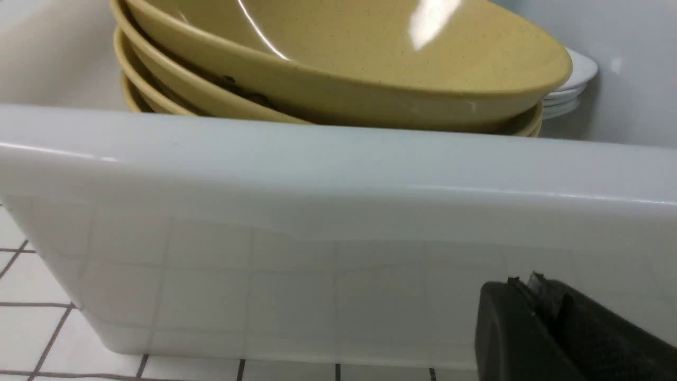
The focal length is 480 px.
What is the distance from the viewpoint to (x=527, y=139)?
145mm

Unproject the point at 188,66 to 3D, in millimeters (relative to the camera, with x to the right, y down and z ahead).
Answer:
(-56, -48, 177)

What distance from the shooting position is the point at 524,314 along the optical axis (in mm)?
98

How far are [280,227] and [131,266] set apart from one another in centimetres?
8.0

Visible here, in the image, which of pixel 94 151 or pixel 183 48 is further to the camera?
pixel 183 48

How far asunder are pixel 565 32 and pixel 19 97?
18.24 inches

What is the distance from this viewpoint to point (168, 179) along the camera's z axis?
0.12 metres

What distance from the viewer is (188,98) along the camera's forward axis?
0.18 m

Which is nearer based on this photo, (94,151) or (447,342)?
(94,151)

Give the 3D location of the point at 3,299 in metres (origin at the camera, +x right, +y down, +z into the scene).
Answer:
(-0.183, 0.056, 0.260)

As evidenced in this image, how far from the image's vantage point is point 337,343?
0.724 feet

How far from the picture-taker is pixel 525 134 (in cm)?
20.6

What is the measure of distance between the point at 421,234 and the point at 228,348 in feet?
0.45

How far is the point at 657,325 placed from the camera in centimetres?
20.0

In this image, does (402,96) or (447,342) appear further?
(447,342)

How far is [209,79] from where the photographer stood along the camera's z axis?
0.570ft

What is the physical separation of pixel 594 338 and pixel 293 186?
7.6 cm
